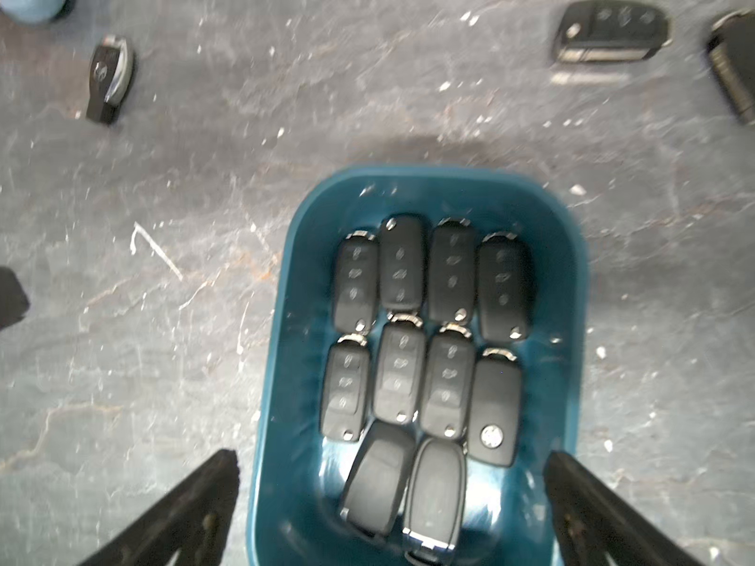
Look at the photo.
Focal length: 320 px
<question>how far is the fob located at 452,256 from the black car key located at 493,429 in real life</question>
<answer>4.3 in</answer>
<question>Does the fob located at 452,256 fit in 2 in of space side to side?</question>
<answer>Yep</answer>
<question>What does the black car key located at 493,429 measure across?</question>
<answer>1.2 in</answer>
